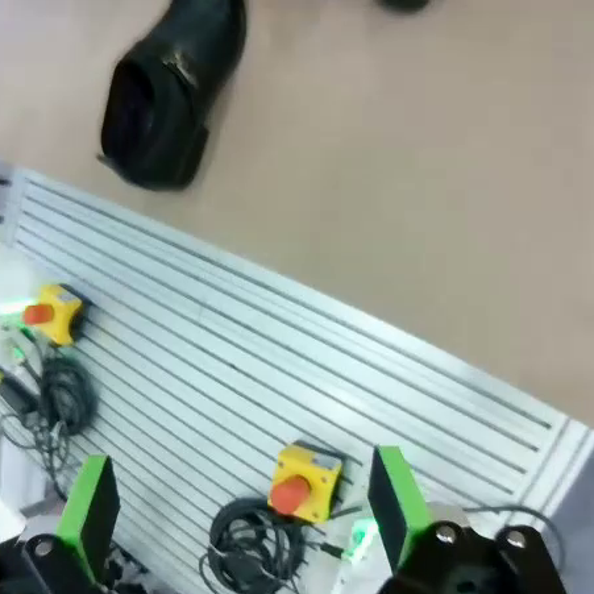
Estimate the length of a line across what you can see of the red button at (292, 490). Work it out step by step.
Real span ≈ 4.9 cm
Opposite edges: (274, 509), (304, 479)
Span in the image = √((304 - 274)² + (509 - 479)²) = 42 px
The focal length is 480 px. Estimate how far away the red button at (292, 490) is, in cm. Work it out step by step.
Distance = focal length · real span / span in the image = 480 · 4.9 / 42 = 56.0 cm
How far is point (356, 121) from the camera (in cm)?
39.1
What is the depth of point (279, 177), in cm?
43.7
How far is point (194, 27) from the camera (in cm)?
40.0
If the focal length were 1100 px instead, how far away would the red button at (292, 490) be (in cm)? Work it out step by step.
Distance = focal length · real span / span in the image = 1100 · 4.9 / 42 = 128.3 cm
